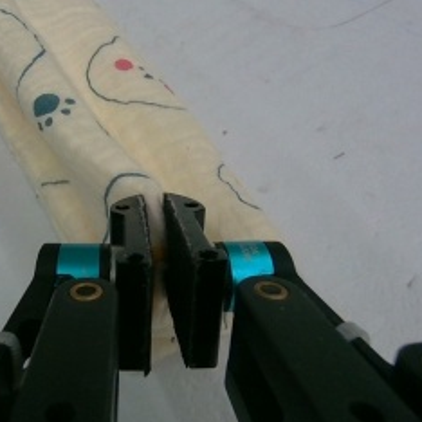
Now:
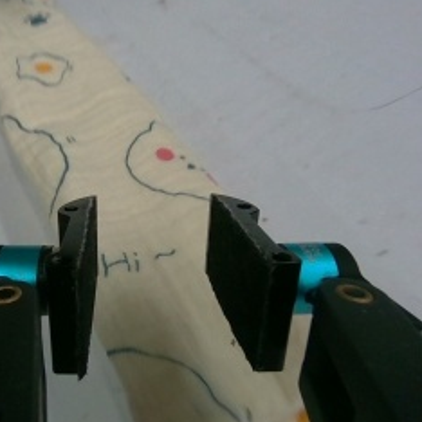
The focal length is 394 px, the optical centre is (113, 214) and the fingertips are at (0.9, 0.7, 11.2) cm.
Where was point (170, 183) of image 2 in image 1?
[125, 91]
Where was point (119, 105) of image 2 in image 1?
[86, 20]
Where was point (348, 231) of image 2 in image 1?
[307, 137]
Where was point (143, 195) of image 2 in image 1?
[98, 106]
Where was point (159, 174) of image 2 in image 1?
[115, 82]
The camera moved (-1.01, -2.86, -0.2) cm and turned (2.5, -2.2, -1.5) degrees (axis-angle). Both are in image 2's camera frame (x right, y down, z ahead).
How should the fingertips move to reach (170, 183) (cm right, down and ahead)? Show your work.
In image 1: (125, 91)
Lens distortion: small
Corrected for the turn = (125, 91) rotated by (-2.5, 2.2, 1.5) degrees = (143, 110)
Shift in y = 110 - 183 = -73 px
Pixels from centre = 110 - 214 = -104 px
Depth = (focal length * move down - pixels from centre * move ahead) / shift = (394 * (-2.86) - (-104) * (-0.2)) / (-73) = (-1126.84 - 20.8) / (-73) = -1147.64 / (-73) = 15.7 cm
Right of the camera = (x - centre x) * depth / focal length = (170 - 113) * 15.7 / 394 = 2.3 cm
Down from the camera = (y - centre y) * depth / focal length = (183 - 214) * 15.7 / 394 = -1.2 cm
From the fingertips = (right, down, depth) - fingertips = (2.3, -1.2, 15.7) - (0.9, 0.7, 11.2) = (1.4, -1.9, 4.5) cm
Between the fingers? no
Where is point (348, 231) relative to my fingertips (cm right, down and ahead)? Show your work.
In image 1: (307, 137)
Lens distortion: small
Corrected for the turn = (307, 137) rotated by (-2.5, 2.2, 1.5) degrees = (326, 159)
Shift in y = 159 - 231 = -72 px
Pixels from centre = 159 - 214 = -55 px
Depth = (focal length * move down - pixels from centre * move ahead) / shift = (394 * (-2.86) - (-55) * (-0.2)) / (-72) = (-1126.84 - 11) / (-72) = -1137.84 / (-72) = 15.8 cm
Right of the camera ~ 9.6 cm
Down from the camera ~ 0.7 cm
From the fingertips = (right, down, depth) - fingertips = (9.6, 0.7, 15.8) - (0.9, 0.7, 11.2) = (8.7, 0.0, 4.6) cm
Between the fingers? no
